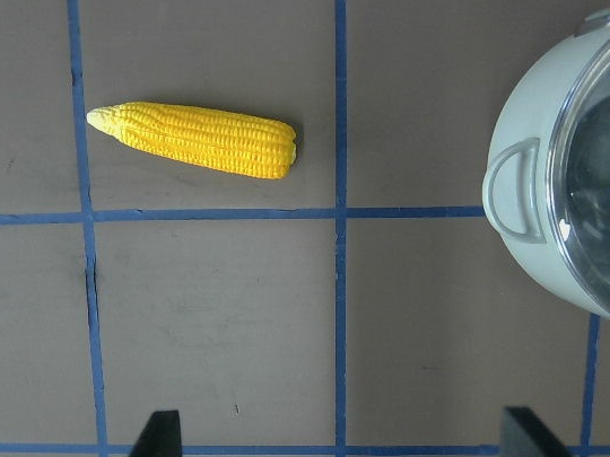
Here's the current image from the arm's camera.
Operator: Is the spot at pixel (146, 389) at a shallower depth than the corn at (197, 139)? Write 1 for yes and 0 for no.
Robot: 0
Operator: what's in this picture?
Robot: a yellow ear of corn and a white pot with a clear lid are on a brownish-grey surface marked with a grid of blue lines.
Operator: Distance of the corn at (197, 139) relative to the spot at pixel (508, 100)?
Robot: They're about 10.5 inches apart.
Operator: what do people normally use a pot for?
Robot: cooking food
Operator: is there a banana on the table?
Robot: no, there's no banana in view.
